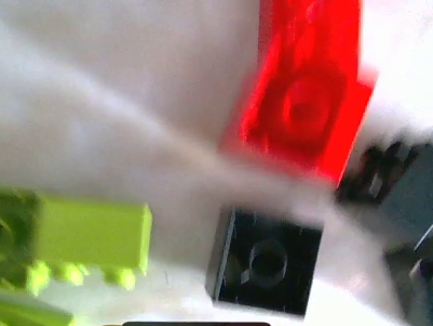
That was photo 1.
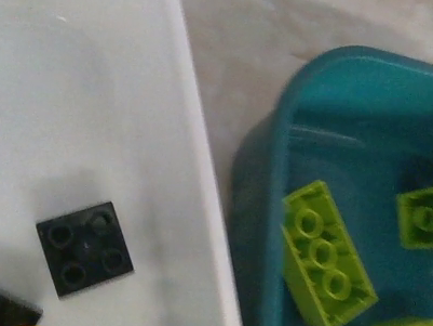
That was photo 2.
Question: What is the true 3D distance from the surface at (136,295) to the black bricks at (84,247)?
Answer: Roughly 1.4 inches

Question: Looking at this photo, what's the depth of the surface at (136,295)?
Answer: Roughly 7.2 inches

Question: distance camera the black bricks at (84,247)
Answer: Roughly 6.5 inches

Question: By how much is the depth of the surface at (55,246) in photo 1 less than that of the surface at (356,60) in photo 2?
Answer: 2.3 inches

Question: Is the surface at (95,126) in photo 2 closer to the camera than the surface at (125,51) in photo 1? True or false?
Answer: False

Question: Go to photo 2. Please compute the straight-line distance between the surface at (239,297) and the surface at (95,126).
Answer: Roughly 3.9 inches

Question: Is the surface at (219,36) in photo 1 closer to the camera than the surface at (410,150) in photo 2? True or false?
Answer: True

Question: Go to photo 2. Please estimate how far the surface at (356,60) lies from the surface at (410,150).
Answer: Roughly 4.0 inches

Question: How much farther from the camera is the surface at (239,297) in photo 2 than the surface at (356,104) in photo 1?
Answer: 1.3 inches

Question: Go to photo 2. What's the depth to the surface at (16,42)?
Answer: Roughly 7.4 inches

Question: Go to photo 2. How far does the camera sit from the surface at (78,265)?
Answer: Roughly 6.3 inches

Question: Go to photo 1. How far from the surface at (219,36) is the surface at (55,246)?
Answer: Roughly 3.8 inches

